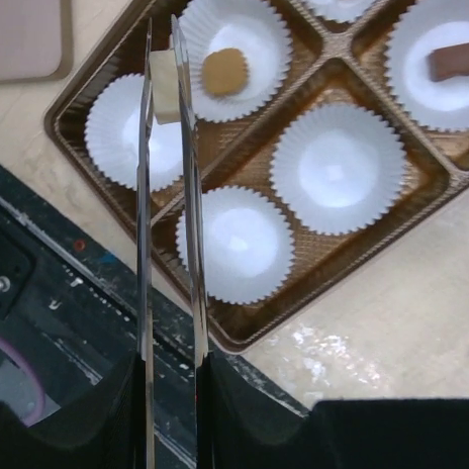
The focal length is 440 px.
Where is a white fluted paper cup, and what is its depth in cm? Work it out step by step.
Position in the image: (247, 226)
Edges: (247, 189), (247, 303)
Apparent span = 303 − 189 = 114 px
Physical span ≈ 7.3 cm
Distance from the camera = focal length × physical span ÷ apparent span = 440 × 7.3 ÷ 114 = 28.2 cm
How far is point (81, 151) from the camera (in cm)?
29.4
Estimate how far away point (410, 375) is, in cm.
28.8
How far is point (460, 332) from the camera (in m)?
0.274
